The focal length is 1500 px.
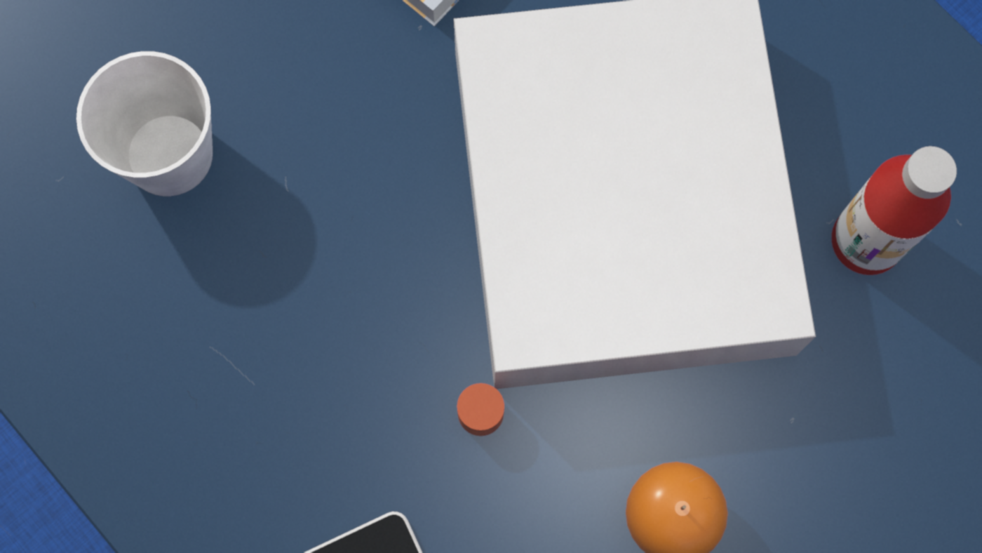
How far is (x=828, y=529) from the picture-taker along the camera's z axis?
3.403 feet

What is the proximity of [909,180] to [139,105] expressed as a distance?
0.537m

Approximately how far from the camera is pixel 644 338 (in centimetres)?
100.2

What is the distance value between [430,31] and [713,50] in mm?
216

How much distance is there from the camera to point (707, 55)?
3.453ft

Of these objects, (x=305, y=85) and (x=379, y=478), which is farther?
(x=305, y=85)

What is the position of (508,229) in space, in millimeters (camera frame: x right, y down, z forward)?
(12, -32, 1021)

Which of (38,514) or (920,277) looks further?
(38,514)

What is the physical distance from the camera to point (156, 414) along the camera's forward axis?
3.461ft

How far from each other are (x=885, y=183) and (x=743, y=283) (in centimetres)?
11.5

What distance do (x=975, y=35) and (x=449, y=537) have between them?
4.383 ft

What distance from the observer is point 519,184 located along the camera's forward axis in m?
1.029

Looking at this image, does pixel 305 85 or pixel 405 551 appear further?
pixel 305 85

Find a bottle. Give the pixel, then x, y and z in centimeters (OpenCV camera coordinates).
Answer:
(894, 210), at (25.9, -4.2, 96.4)

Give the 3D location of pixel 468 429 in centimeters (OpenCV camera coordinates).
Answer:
(-1.6, 10.5, 103.7)

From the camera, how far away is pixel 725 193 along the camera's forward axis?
1028 mm

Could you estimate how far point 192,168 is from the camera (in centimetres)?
104.4

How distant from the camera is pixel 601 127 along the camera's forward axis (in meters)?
1.039

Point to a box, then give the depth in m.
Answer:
(629,190), 1.028 m
